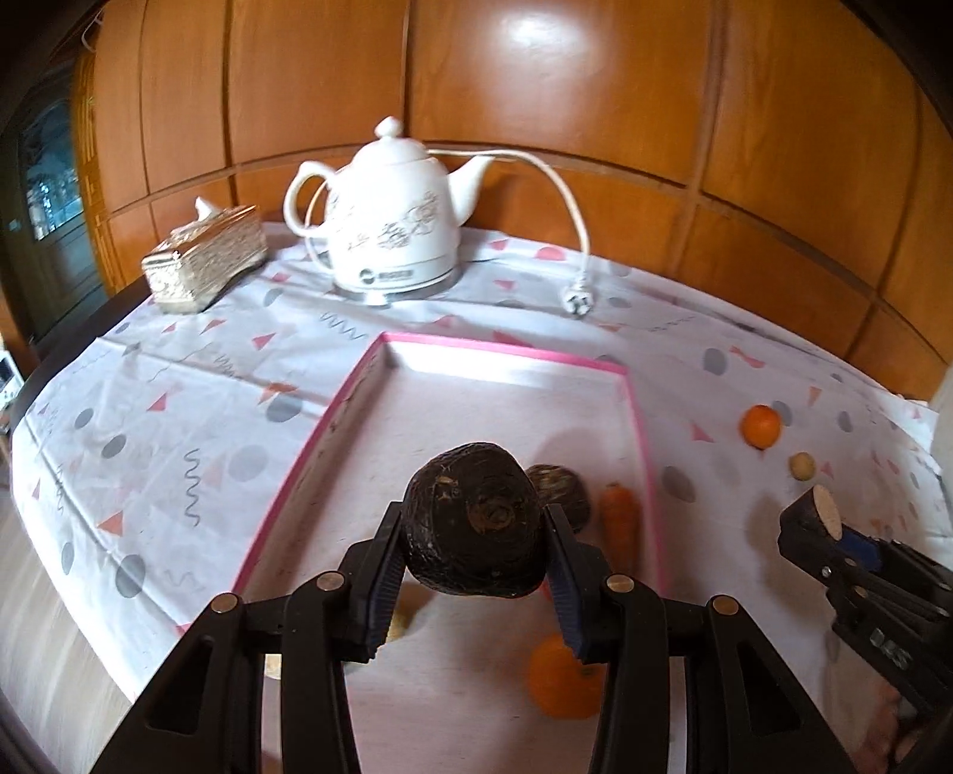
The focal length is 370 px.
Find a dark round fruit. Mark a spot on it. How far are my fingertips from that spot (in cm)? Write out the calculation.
Where the fingertips would meet: at (472, 509), depth ≈ 13.1 cm
Dark round fruit: at (474, 527), depth ≈ 9.6 cm
Forward = object depth − fingertip depth = 9.6 − 13.1 = -3.5 cm
Right of the fingertips ≈ 0.1 cm
Down from the fingertips ≈ -0.4 cm
Distance = √(forward² + right² + down²) = √((-3.5)² + 0.1² + (-0.4)²) = 3.5 cm
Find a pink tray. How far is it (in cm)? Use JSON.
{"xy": [638, 454], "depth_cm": 20.2}
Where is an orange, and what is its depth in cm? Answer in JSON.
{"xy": [563, 685], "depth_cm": 10.7}
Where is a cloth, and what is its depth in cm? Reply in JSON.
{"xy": [179, 417], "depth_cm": 23.8}
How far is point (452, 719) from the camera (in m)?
0.117
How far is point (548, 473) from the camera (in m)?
0.189
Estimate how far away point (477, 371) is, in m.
0.276
